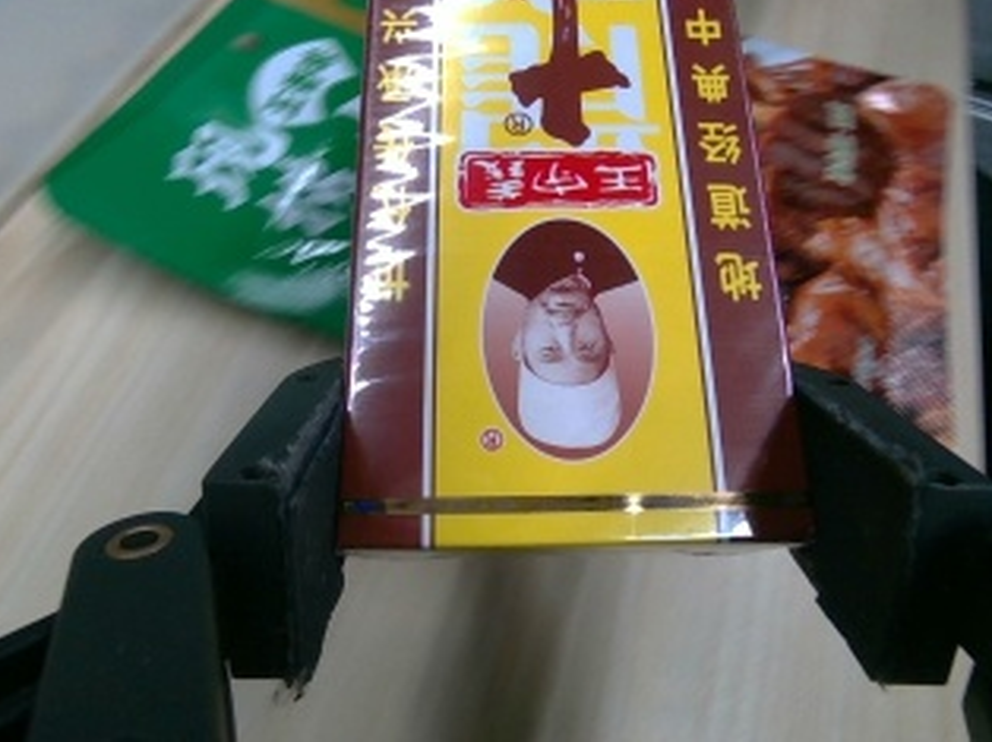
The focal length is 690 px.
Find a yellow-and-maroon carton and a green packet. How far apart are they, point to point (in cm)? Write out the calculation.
Yellow-and-maroon carton: at (570, 418), depth ≈ 8.5 cm
Green packet: at (206, 181), depth ≈ 17.7 cm
Difference in the image plane ≈ 10.1 cm
Depth difference = 17.7 − 8.5 = 9.2 cm
Distance = √(difference in the image plane² + depth difference²) = √(10.1² + 9.2²) = 13.7 cm
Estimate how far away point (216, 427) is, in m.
0.160
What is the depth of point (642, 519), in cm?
8.1
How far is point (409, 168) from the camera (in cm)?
9.6
